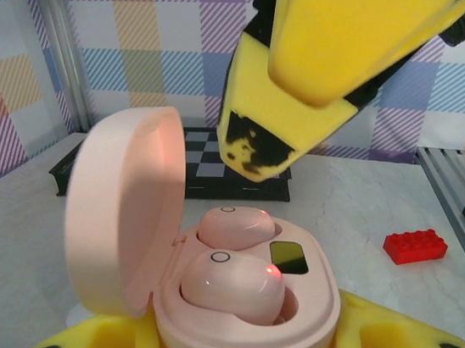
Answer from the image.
Query: If you guide a person sharing the camera's view toward the pink case located at (128,255) by clock directions, with 12 straight ahead, is it closer to 9 o'clock or 3 o'clock?
Result: 9 o'clock
Query: To blur out the part of the pink case located at (128,255) for privacy, which half of the image can stay sharp, left or right?
Result: right
